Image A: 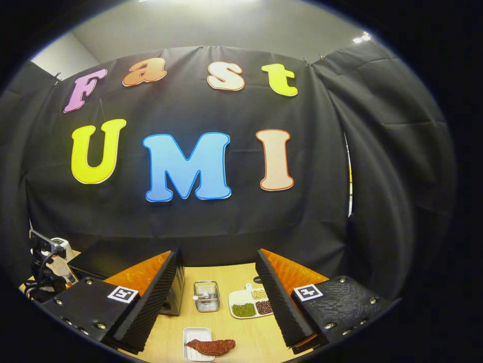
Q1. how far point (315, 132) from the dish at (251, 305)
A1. 83.1 centimetres

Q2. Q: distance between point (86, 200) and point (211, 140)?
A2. 63.6 centimetres

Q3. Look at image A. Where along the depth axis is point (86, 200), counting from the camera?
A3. 45.9 centimetres

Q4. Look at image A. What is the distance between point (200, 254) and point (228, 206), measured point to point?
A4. 26.4 centimetres

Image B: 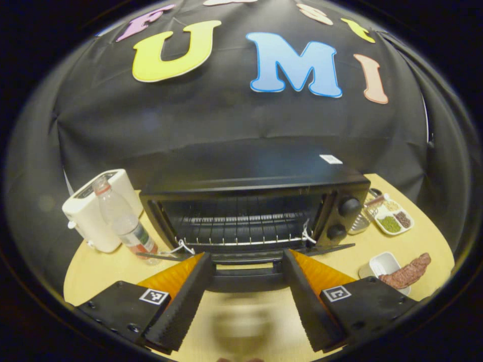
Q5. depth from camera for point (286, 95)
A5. 44.6 centimetres

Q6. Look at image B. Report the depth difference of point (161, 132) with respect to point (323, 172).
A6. 26.2 centimetres

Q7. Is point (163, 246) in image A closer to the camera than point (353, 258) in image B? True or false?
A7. false

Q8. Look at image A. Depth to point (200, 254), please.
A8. 59.7 centimetres

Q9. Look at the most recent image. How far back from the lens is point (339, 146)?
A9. 55.4 centimetres

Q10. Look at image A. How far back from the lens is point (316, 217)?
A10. 69.0 centimetres

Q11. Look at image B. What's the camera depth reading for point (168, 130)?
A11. 47.8 centimetres

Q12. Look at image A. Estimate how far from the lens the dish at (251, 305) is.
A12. 35.8 centimetres

